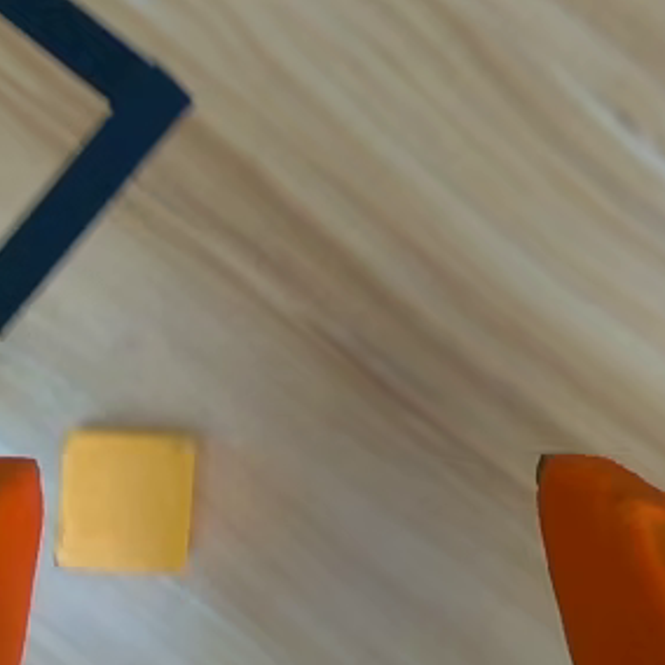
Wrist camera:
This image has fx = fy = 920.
Operator: Splitting the image down the middle, would the right piece hold less or more of the yellow cube located at 127,481 than the left piece?
Robot: Less.
Operator: If the left and right halves of the photo were swapped, would the yellow cube located at 127,481 end up in the left half?
Robot: No.
